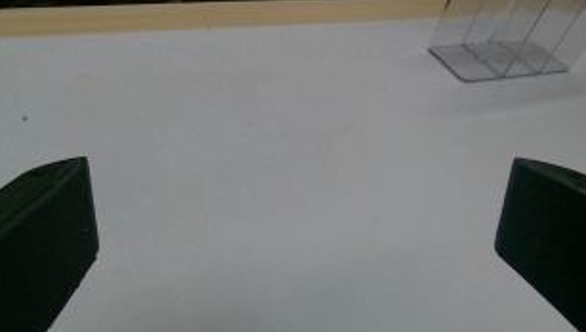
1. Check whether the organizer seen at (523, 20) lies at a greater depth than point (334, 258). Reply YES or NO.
YES
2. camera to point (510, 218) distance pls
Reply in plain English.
From the look of it, point (510, 218) is 9.6 cm from the camera.
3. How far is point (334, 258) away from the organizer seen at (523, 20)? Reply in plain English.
The distance of point (334, 258) from the organizer seen at (523, 20) is about 26.7 cm.
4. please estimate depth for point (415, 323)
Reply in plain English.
The camera is separated from point (415, 323) by 20.1 cm.
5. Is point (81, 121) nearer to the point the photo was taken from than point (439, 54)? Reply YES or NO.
YES
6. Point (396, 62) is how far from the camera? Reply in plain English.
The scene depth at point (396, 62) is 37.8 cm.
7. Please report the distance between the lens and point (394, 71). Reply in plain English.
The distance from the camera to point (394, 71) is 36.5 cm.
